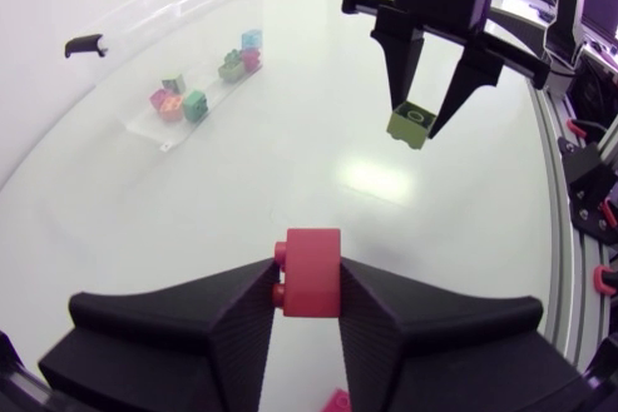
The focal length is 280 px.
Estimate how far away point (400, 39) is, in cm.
17.5
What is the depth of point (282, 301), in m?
0.10
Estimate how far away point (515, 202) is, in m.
0.28
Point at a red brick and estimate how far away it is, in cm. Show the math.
Pixel: (309, 272)
Endpoints: (306, 228), (306, 317)
Size in pixels = 317 − 228 = 89 px
True size ≈ 3.2 cm
Depth = focal length × true size ÷ size in pixels = 280 × 3.2 ÷ 89 = 10.1 cm
